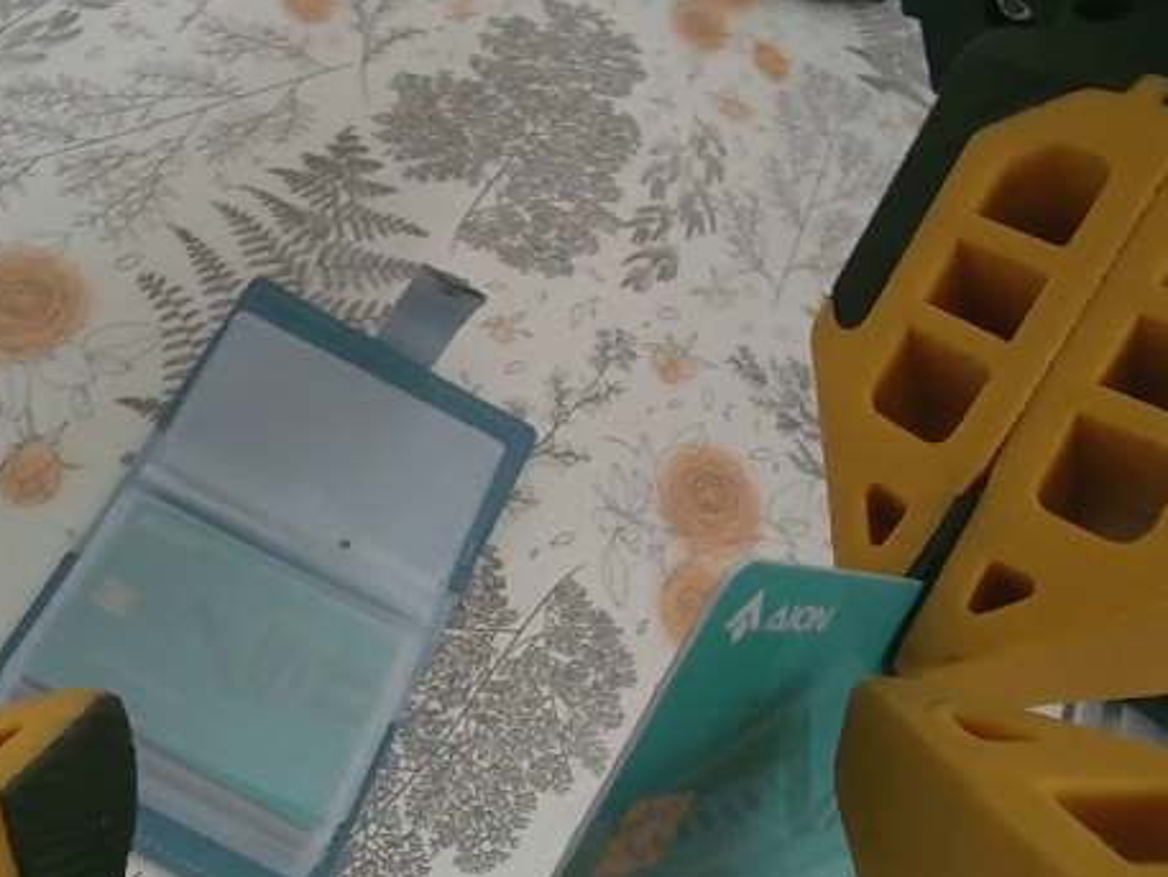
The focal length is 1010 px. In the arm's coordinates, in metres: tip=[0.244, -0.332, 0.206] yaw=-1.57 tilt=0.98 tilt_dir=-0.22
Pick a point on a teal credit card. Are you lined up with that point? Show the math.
Teal credit card: at (729, 796)
Spot straight below the gripper: (264, 851)
Offset right in the picture ≈ 0.024 m
Offset up in the picture ≈ -0.005 m (measured parallel to the ground, though from here the point appears above the landing spot)
Picture right, in the arm's axes = (cos(yaw), sin(yaw)) = (cos(-1.57), sin(-1.57)) = (0.001, -1.000)
Picture up, in the arm's axes = (-sin(yaw), cos(yaw)) = (1.000, 0.001)
Move = offset right × picture right + offset up × picture up = 0.024 × (0.001, -1.000) + (-0.005) × (1.000, 0.001) = (-0.005, -0.024) m
New position = tip + move = (0.244, -0.332) + (-0.005, -0.024) = (0.239, -0.356) m
Length of the move = √((-0.005)² + (-0.024)²) = 0.025 m
Lined up (within 0.02 m)? 0.025 ≥ 0.02, so no
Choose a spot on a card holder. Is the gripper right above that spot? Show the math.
Card holder: at (269, 591)
Spot straight below the gripper: (264, 851)
Offset right in the picture ≈ -0.005 m
Offset up in the picture ≈ 0.067 m
Picture right, in the arm's axes = (cos(yaw), sin(yaw)) = (cos(-1.57), sin(-1.57)) = (0.001, -1.000)
Picture up, in the arm's axes = (-sin(yaw), cos(yaw)) = (1.000, 0.001)
Move = offset right × picture right + offset up × picture up = -0.005 × (0.001, -1.000) + 0.067 × (1.000, 0.001) = (0.067, 0.005) m
New position = tip + move = (0.244, -0.332) + (0.067, 0.005) = (0.311, -0.327) m
Length of the move = √(0.067² + 0.005²) = 0.067 m
Lined up (within 0.02 m)? 0.067 ≥ 0.02, so no
